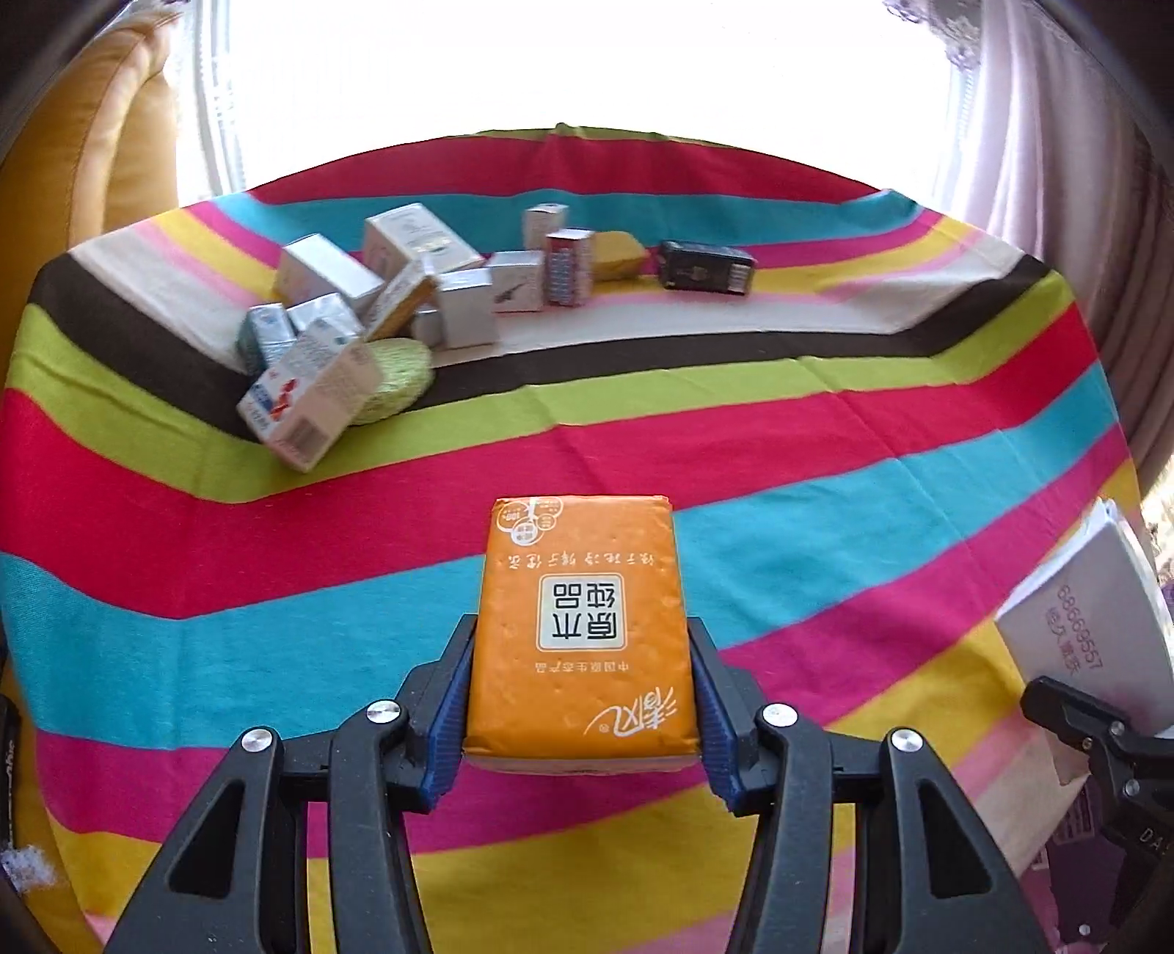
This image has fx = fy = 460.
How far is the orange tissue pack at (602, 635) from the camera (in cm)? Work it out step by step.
Actual size ≈ 4.9 cm
Endpoints: (475, 635), (687, 635)
Size in pixels = 687 - 475 = 212 px
Depth = focal length * actual size / size in pixels = 460 * 4.9 / 212 = 10.6 cm
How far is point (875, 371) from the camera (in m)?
0.286
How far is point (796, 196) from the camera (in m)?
0.399
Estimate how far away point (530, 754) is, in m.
0.085
